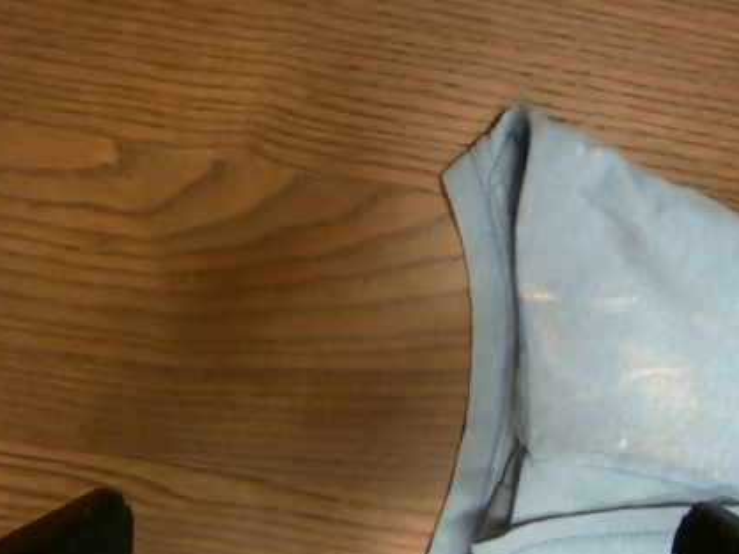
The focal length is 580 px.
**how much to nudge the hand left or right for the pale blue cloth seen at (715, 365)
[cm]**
right 11.5 centimeters

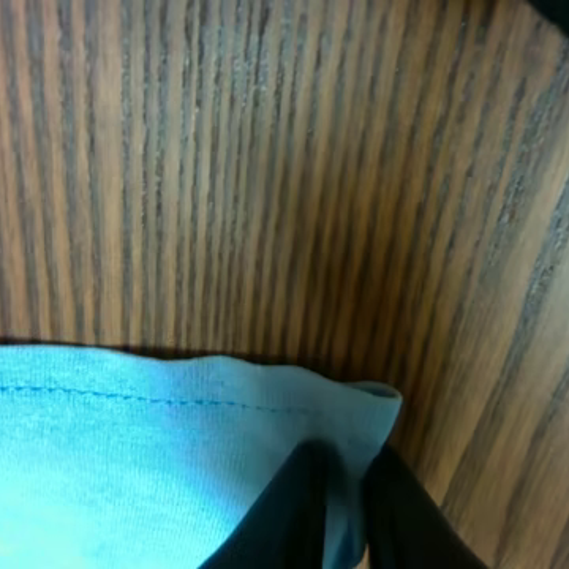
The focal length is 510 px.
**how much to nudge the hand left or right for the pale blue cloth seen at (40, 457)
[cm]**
left 6.2 centimeters

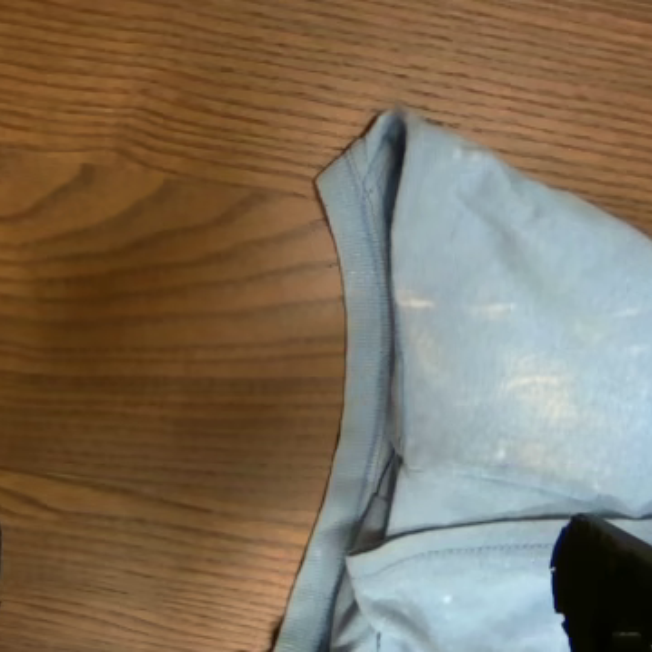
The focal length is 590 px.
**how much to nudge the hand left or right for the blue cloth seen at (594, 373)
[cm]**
right 11.6 centimeters

